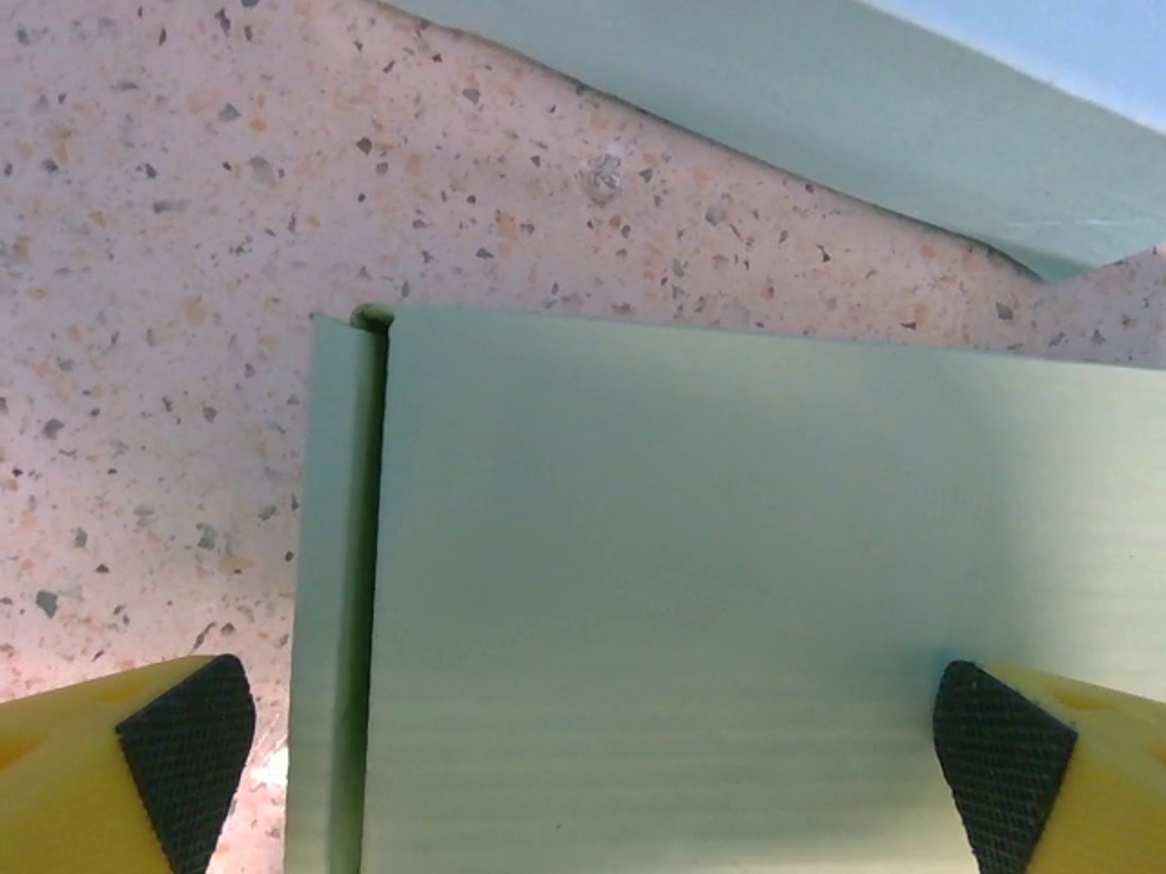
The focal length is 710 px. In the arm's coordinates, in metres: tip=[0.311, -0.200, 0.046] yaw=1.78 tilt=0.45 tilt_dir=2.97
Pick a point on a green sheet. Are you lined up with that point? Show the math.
Green sheet: at (689, 563)
Where the gripper would land: (592, 696)
Gap right in the picture ≈ 0.011 m
Gap up in the picture ≈ 0.019 m
Picture right, in the arm's axes = (cos(yaw), sin(yaw)) = (cos(1.78), sin(1.78)) = (-0.208, 0.978)
Picture up, in the arm's axes = (-sin(yaw), cos(yaw)) = (-0.978, -0.208)
Move = gap right * picture right + gap up * picture up = 0.011 * (-0.208, 0.978) + 0.019 * (-0.978, -0.208) = (-0.021, 0.007) m
Target = tip + move = (0.311, -0.200) + (-0.021, 0.007) = (0.290, -0.193) m
Distance to move = sqrt((-0.021)^2 + 0.007^2) = 0.022 m
Lined up (within 0.02 m)? 0.022 >= 0.02, so no
